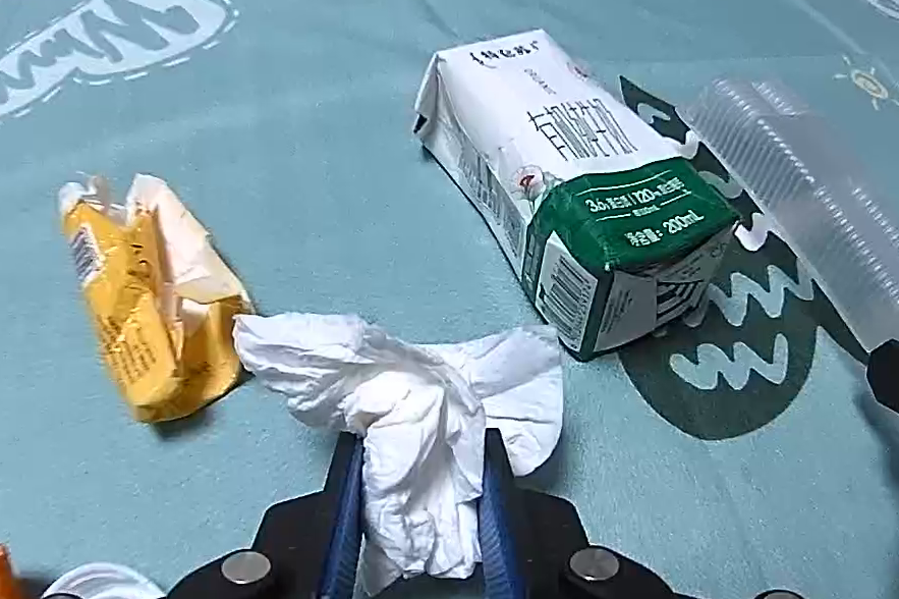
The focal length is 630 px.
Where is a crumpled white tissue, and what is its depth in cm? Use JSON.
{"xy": [418, 413], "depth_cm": 11.5}
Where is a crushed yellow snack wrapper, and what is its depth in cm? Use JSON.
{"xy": [150, 300], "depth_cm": 15.2}
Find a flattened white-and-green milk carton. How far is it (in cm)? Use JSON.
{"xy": [571, 177], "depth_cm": 14.8}
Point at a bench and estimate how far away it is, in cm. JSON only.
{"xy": [316, 24], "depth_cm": 27.6}
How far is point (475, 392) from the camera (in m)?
0.13
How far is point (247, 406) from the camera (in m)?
0.15
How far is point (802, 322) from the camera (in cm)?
16.8
